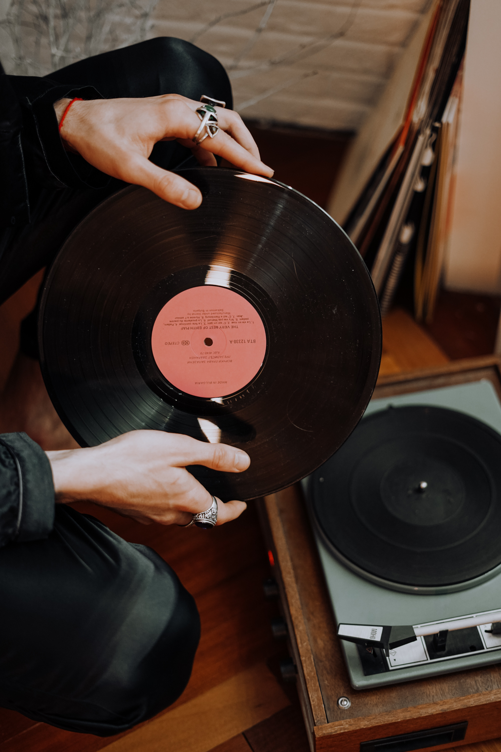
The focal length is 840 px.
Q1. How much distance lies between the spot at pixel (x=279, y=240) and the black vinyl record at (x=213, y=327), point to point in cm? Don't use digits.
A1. Ten centimetres.

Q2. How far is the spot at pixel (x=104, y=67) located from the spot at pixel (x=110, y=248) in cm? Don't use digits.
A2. Twenty-three centimetres.

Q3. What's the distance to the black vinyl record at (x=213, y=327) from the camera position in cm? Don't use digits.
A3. Seventy-five centimetres.

